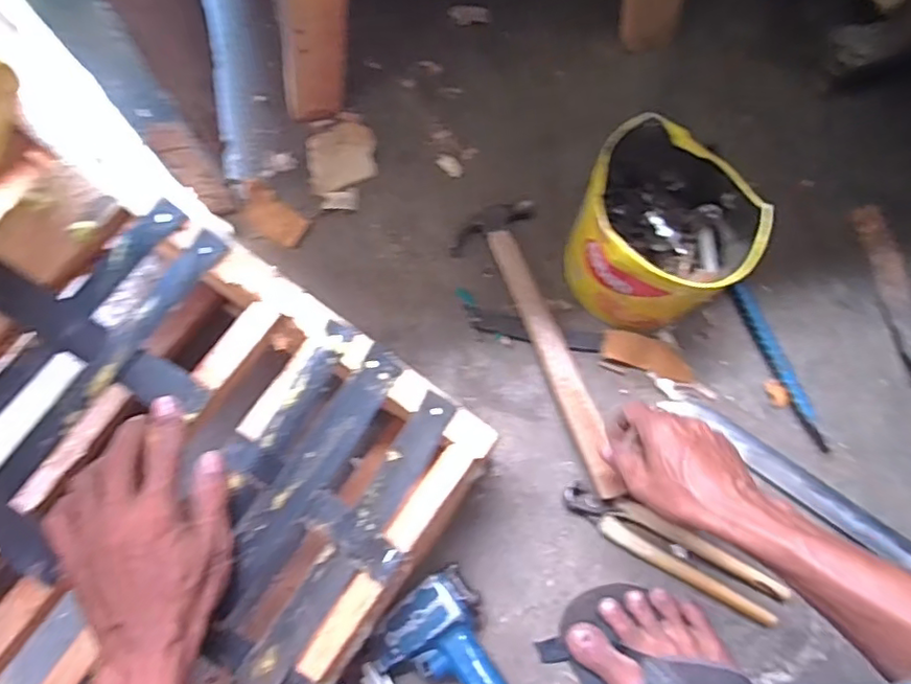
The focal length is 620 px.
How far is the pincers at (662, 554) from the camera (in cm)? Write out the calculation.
Edges: (563, 502), (778, 621)
Real size across the view ≈ 23.8 cm
Size in the image = √((778 − 563)² + (621 − 502)²) = 246 px
Distance from the camera = focal length × real size / size in the image = 620 × 23.8 / 246 = 60.0 cm
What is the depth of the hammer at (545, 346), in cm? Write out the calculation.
Edges: (507, 202), (605, 500)
Real size across the view ≈ 31.6 cm
Size in the image = √((605 − 507)² + (500 − 202)²) = 314 px
Distance from the camera = focal length × real size / size in the image = 620 × 31.6 / 314 = 62.4 cm
